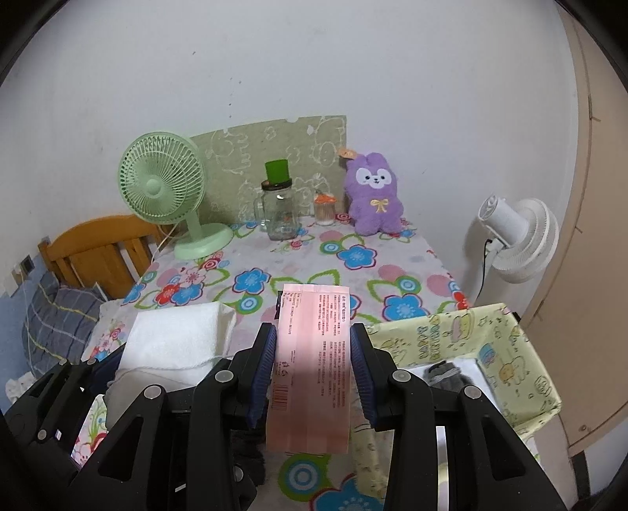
Query: How much distance separates the camera from the pink packet at pixel (312, 365) in millimetres? Leave out the unit.
Result: 109
Query: How far away does the yellow bin at pixel (506, 354) sit from the point where this was shot in millimetres? Leave out the unit.
Result: 195
Query: Can you tell if the point at (503, 317) is more than 86mm away from the camera?
Result: Yes
Query: how far apart the point at (226, 378) and the point at (503, 317)
I need it in millimetres. Leave out the unit.
Result: 286
Query: Guess how far the point at (221, 116) is from the lens. I need it in millimetres. Leave out the unit.
Result: 514
Query: Find the distance between the point at (283, 300) and the camera. I need it in millimetres. Leave out the unit.
Result: 133
Query: Which is farther from the spot the photo was taken from, the point at (497, 355) or the point at (226, 378)?
Result: point at (497, 355)
Query: How much distance separates the camera from the point at (422, 253) in millimetres? Leave out the unit.
Result: 485
